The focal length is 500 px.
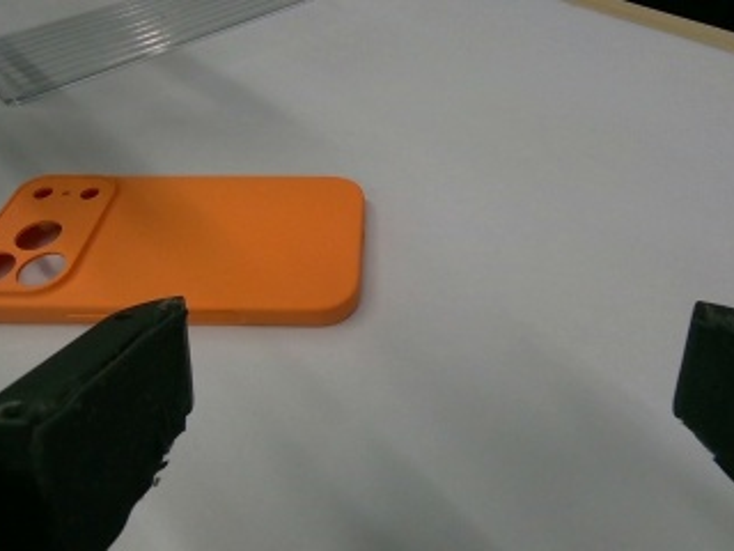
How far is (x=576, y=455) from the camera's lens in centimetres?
15.1

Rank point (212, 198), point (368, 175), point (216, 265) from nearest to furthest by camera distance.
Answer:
point (216, 265) → point (212, 198) → point (368, 175)

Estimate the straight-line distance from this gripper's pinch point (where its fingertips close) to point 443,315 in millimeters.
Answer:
78

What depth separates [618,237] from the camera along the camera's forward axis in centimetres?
21.2

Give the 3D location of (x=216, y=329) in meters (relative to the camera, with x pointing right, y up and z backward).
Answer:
(-0.055, -0.020, -0.187)

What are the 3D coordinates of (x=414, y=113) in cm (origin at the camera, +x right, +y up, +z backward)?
(2.7, 9.1, -28.0)

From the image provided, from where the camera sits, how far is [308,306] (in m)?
0.18

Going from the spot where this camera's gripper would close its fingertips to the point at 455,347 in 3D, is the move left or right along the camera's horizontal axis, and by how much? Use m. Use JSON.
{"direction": "right", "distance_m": 0.019}

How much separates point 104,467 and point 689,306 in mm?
199

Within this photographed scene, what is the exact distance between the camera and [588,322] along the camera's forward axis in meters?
0.18

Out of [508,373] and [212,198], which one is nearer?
[508,373]

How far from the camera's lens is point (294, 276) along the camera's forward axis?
187mm

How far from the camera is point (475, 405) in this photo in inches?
6.42

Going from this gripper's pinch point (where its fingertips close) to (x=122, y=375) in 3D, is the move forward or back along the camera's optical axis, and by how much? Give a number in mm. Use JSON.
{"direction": "back", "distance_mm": 45}

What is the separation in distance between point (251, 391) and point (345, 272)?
5.4cm

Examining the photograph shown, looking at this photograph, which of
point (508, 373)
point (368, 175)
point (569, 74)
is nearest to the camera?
point (508, 373)

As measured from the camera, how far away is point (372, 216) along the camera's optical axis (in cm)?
22.5

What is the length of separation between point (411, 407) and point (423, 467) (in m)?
0.02

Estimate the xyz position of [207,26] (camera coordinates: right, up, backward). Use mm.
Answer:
(-114, 178, -359)

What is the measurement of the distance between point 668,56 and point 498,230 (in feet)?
0.71

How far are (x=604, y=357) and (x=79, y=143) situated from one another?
27.4 centimetres

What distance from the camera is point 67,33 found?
1.148 ft

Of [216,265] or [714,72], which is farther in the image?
[714,72]

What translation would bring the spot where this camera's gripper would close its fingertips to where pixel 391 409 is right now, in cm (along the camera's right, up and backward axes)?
(-0.4, -3.7, -5.1)

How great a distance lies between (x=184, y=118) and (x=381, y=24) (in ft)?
0.54

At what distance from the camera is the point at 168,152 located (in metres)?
0.26
